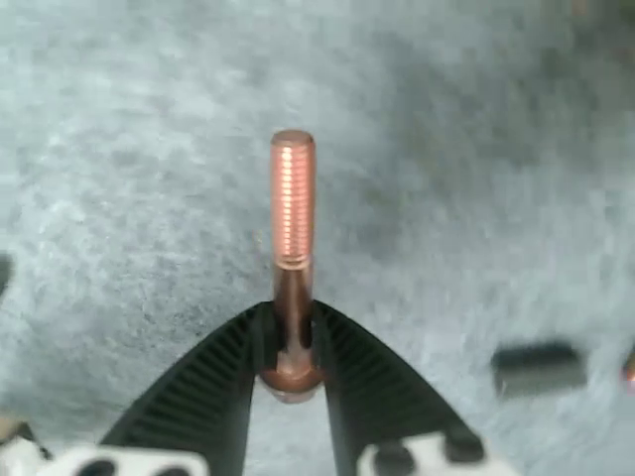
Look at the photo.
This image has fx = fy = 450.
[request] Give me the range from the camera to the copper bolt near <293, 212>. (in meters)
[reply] Around 0.107 meters.
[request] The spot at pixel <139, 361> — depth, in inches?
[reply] Its depth is about 8.0 inches.
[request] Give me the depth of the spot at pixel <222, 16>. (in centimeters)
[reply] 14.0 centimeters, roughly.
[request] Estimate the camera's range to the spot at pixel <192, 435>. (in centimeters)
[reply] Close to 8.3 centimeters.
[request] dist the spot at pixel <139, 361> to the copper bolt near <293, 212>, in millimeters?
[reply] approx 137 millimeters
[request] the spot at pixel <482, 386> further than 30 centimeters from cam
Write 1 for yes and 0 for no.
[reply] 0
